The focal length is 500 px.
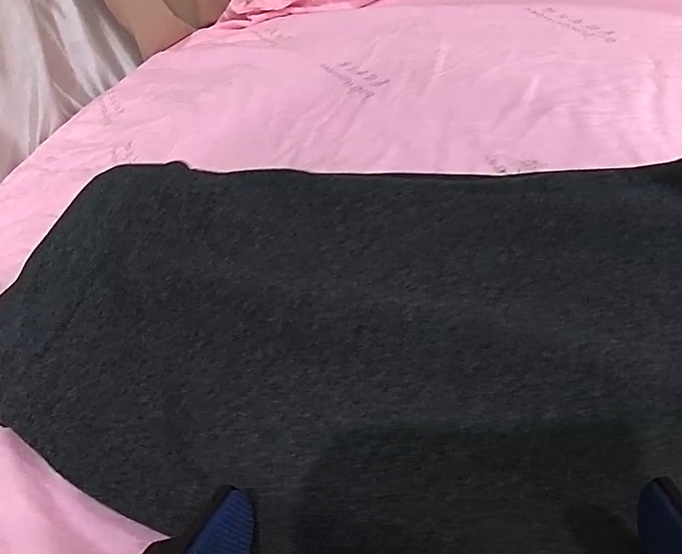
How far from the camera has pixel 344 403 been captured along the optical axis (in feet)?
0.480

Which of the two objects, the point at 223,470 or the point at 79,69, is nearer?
the point at 223,470

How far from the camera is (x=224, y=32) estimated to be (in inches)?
23.88

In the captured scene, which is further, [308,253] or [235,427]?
[308,253]

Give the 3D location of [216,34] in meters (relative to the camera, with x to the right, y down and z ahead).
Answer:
(-0.181, -0.330, 0.613)

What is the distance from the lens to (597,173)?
19.9cm

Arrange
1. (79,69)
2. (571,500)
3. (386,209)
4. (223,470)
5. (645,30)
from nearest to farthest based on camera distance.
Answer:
(571,500) → (223,470) → (386,209) → (645,30) → (79,69)

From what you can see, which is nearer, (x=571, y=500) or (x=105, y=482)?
(x=571, y=500)

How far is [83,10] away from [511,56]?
0.565m

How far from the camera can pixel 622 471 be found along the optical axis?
0.109 metres

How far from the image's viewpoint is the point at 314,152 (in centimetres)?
29.4

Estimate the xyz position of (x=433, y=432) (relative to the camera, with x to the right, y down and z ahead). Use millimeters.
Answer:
(25, 43, 133)

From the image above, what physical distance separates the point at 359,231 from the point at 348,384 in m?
0.077

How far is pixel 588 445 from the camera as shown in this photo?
0.383 feet

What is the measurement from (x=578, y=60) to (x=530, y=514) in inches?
12.81

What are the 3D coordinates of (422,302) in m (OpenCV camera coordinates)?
(0.027, 0.009, 0.164)

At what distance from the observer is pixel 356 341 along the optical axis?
160 millimetres

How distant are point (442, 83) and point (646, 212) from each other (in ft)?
0.627

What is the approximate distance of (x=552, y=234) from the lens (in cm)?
18.0

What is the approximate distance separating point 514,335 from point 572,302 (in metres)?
0.028

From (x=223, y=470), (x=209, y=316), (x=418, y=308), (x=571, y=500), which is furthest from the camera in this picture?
(x=209, y=316)

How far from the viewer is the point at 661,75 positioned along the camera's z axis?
0.909 ft

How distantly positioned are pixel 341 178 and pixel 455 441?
0.144 m
